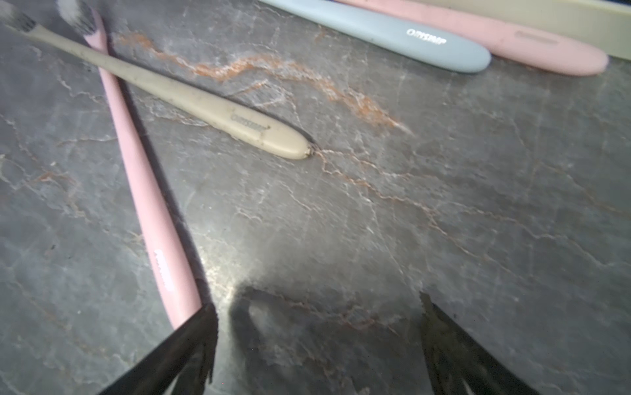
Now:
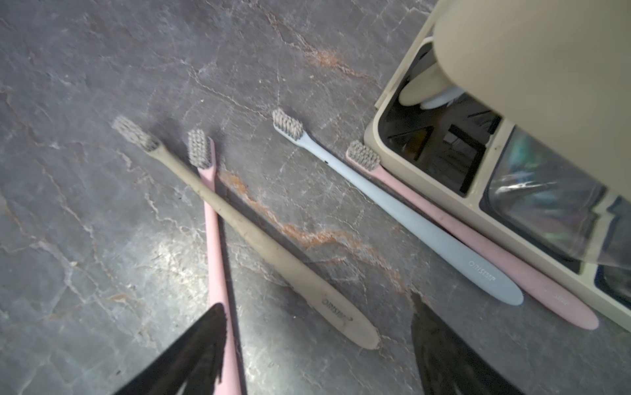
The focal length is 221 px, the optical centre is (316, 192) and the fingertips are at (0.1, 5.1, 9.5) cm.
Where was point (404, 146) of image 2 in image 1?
out of view
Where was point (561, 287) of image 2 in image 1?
[541, 30]
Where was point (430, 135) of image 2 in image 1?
out of view
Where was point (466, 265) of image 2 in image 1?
[405, 36]
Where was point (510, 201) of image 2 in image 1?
out of view
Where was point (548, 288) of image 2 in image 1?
[521, 35]
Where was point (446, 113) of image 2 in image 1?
out of view
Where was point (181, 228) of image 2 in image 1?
[95, 98]
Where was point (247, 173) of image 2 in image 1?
[151, 27]
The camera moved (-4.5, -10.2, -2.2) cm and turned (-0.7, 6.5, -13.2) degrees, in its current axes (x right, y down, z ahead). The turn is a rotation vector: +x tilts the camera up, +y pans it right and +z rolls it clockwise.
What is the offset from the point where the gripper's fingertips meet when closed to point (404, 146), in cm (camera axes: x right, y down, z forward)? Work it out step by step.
Same point in image 1: out of view, so can't triangulate
Depth by eye ≈ 13.3 cm
Right of the camera ≈ 5.3 cm
Down from the camera ≈ -2.5 cm
Offset = (right, down, depth) - fingertips = (5.3, -2.5, 13.3) - (0.1, 5.1, 9.5) = (5.2, -7.6, 3.8) cm
If I closed now, would that point be between the fingertips? no
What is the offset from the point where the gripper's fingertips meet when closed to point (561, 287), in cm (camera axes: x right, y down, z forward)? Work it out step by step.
Same point in image 1: (541, 30)
Lens distortion: small
With the camera's turn undone = (541, 30) rotated by (0.7, -6.5, 13.2) degrees = (523, 91)
Parallax in y = 91 - 287 = -196 px
Pixels from centre = 91 - 192 = -101 px
Depth = (focal length * move down - pixels from centre * move ahead) / parallax = (221 * (-10.2) - (-101) * (-2.2)) / (-196) = (-2254.2 - 222.2) / (-196) = -2476.4 / (-196) = 12.6 cm
Right of the camera ≈ 14.0 cm
Down from the camera ≈ 5.1 cm
Offset = (right, down, depth) - fingertips = (14.0, 5.1, 12.6) - (0.1, 5.1, 9.5) = (13.9, 0.0, 3.1) cm
If I closed now, would that point be between the fingertips? no
